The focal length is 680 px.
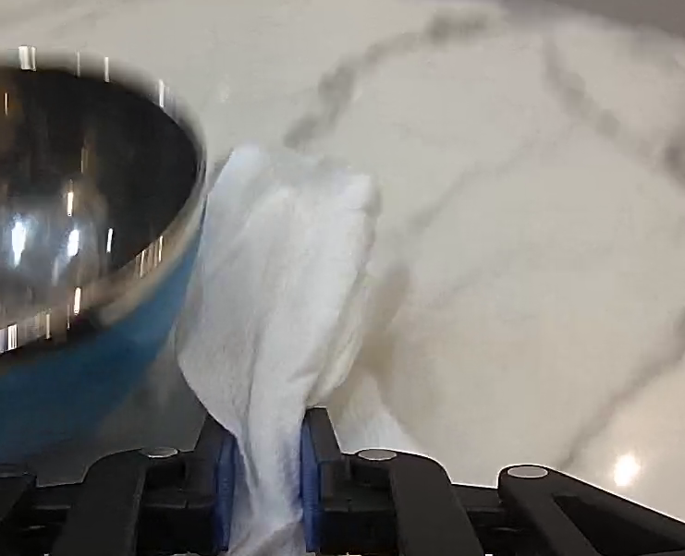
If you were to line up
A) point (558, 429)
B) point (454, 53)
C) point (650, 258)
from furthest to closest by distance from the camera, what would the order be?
1. point (454, 53)
2. point (650, 258)
3. point (558, 429)

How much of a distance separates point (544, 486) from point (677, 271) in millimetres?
284

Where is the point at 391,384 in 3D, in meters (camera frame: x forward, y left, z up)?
(0.239, -0.017, -0.037)

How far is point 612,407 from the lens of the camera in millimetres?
245

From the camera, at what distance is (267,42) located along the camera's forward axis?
0.490 m

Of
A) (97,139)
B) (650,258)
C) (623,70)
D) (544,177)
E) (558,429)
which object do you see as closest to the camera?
(97,139)

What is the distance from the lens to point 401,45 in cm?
52.9

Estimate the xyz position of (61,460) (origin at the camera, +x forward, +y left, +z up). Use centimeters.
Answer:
(17.2, 7.5, -5.0)

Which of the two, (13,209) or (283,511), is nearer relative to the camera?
(283,511)

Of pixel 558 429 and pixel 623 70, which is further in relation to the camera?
pixel 623 70

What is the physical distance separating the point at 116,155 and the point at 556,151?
0.303 meters

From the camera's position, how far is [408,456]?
0.101m

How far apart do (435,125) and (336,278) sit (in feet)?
0.948

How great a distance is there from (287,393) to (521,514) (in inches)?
2.32

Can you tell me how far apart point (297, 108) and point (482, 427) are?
9.57 inches

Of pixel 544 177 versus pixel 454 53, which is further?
pixel 454 53

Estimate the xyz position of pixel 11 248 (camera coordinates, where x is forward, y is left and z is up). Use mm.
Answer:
(197, 102, 9)

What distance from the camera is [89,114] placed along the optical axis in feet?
0.644

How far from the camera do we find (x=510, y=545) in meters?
0.086

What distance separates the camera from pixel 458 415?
0.762ft

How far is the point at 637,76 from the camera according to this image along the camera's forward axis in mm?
588

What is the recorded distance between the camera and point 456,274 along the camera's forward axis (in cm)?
29.6

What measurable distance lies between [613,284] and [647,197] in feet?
0.366
